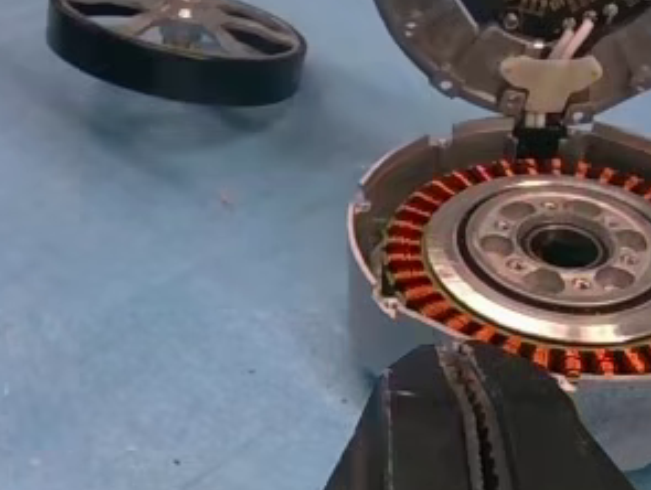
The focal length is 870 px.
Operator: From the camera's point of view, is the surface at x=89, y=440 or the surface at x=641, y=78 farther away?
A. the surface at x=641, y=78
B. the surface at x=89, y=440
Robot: A. the surface at x=641, y=78
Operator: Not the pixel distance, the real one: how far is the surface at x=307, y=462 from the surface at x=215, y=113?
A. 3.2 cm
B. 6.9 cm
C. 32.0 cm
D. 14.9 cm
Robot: D. 14.9 cm
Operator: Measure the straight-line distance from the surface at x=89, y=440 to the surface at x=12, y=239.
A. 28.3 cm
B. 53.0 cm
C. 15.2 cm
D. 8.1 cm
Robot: D. 8.1 cm
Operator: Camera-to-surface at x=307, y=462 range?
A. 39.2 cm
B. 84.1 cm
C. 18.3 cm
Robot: C. 18.3 cm
